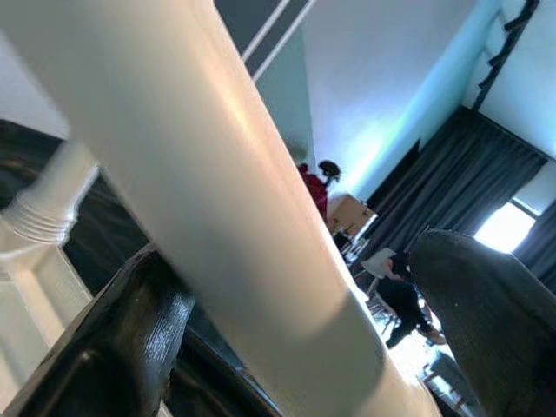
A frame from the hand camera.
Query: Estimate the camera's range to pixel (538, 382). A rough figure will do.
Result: Approximately 2 inches
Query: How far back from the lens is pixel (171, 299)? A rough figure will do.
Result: Approximately 3 inches
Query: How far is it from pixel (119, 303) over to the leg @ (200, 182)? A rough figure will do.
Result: Approximately 1 inch
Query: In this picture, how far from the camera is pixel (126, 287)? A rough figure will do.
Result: Approximately 3 inches
